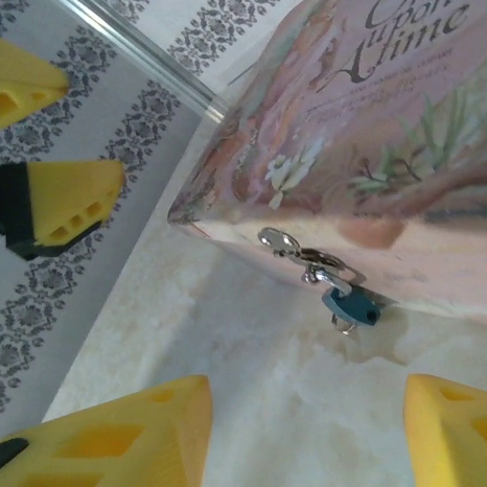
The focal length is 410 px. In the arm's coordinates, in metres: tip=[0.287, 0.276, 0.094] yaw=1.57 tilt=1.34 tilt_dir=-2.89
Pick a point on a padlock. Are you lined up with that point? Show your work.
Padlock: pixel (352, 304)
Spot straight below the gripper: (308, 395)
Gap right in the image ≈ -0.031 m (as if seen from straight overhead; perspective puts the point's pixel right of the landing spot)
Gap up in the image ≈ 0.072 m
Image right, in the arm's axes = (cos(yaw), sin(yaw)) = (cos(1.57), sin(1.57)) = (0.001, 1.000)
Image up, in the arm's axes = (-sin(yaw), cos(yaw)) = (-1.000, 0.001)
Move = gap right * image right + gap up * image up = -0.031 * (0.001, 1.000) + 0.072 * (-1.000, 0.001) = (-0.072, -0.031) m
Target = tip + move = (0.287, 0.276) + (-0.072, -0.031) = (0.215, 0.245) m
Distance to move = sqrt((-0.072)^2 + (-0.031)^2) = 0.078 m
Lined up (within 0.02 m)? 0.078 >= 0.02, so no
